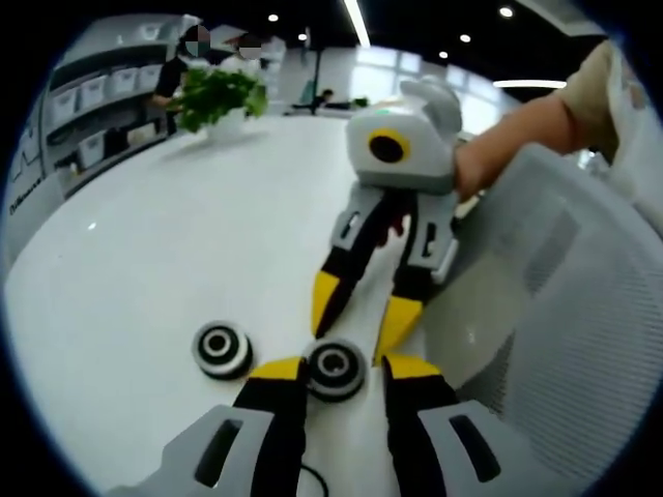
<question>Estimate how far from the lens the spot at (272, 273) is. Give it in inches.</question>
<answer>Approx. 8 in.</answer>
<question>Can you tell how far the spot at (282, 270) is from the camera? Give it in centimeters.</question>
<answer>Approx. 21 cm.</answer>
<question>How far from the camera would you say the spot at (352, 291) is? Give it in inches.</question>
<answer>Approx. 8 in.</answer>
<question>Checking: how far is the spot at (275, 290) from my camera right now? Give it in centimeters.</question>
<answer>Approx. 19 cm.</answer>
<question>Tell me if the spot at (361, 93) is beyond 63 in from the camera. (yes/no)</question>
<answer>Yes.</answer>
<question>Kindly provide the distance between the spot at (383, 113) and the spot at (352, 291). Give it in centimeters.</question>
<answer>Approx. 15 cm.</answer>
